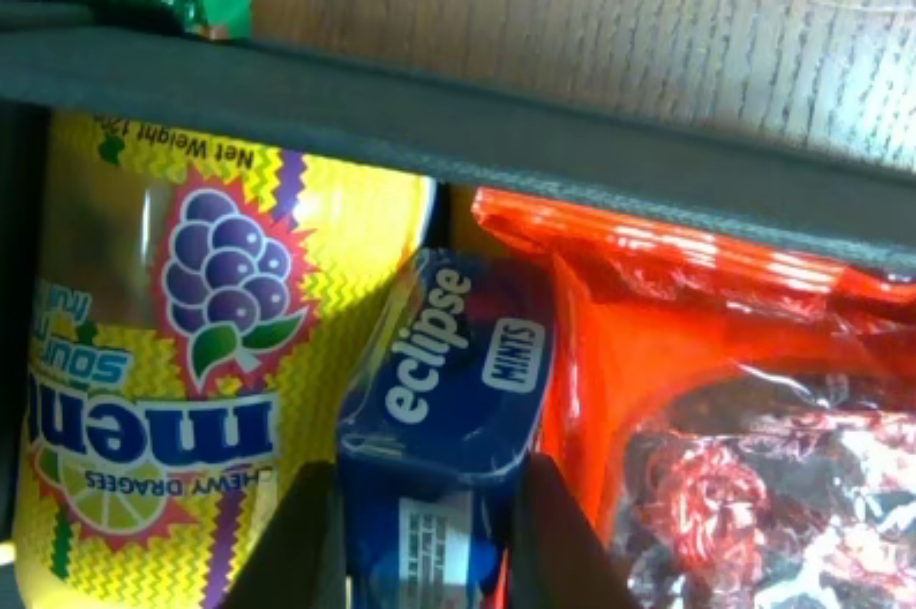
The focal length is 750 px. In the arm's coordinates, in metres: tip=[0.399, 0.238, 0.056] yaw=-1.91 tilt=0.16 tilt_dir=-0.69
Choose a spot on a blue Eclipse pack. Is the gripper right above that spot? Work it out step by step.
Blue Eclipse pack: pixel (444, 404)
Going straight down, the gripper lands at: (411, 518)
Error right in the picture ≈ 0.003 m
Error up in the picture ≈ 0.018 m
Picture right, in the arm's axes = (cos(yaw), sin(yaw)) = (cos(-1.91), sin(-1.91)) = (-0.333, -0.943)
Picture up, in the arm's axes = (-sin(yaw), cos(yaw)) = (0.943, -0.333)
Move = error right × picture right + error up × picture up = 0.003 × (-0.333, -0.943) + 0.018 × (0.943, -0.333) = (0.016, -0.009) m
New position = tip + move = (0.399, 0.238) + (0.016, -0.009) = (0.415, 0.229) m
Length of the move = √(0.016² + (-0.009)²) = 0.018 m
Lined up (within 0.02 m)? 0.018 < 0.02, so yes
